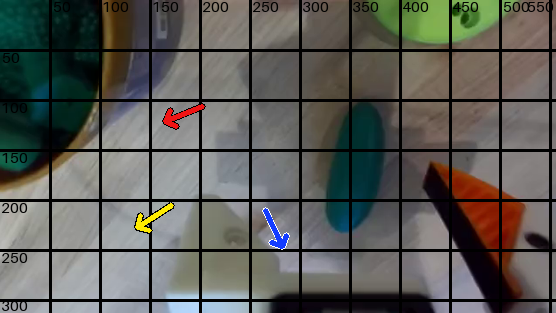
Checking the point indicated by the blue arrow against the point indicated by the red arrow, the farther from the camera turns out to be the point indicated by the blue arrow.
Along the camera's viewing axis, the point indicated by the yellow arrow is 9.7 inches out.
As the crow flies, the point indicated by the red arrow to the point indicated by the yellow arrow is 3.6 inches.
